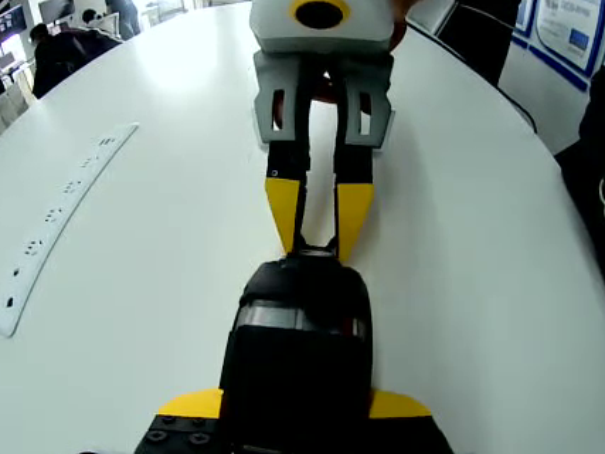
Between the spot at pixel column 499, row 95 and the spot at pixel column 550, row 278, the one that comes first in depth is the spot at pixel column 550, row 278.
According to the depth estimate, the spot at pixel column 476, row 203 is 232mm from the camera.
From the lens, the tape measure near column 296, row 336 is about 82mm away.
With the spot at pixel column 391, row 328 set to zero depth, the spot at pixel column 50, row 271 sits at 26mm.
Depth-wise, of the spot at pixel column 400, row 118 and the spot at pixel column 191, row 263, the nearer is the spot at pixel column 191, row 263.
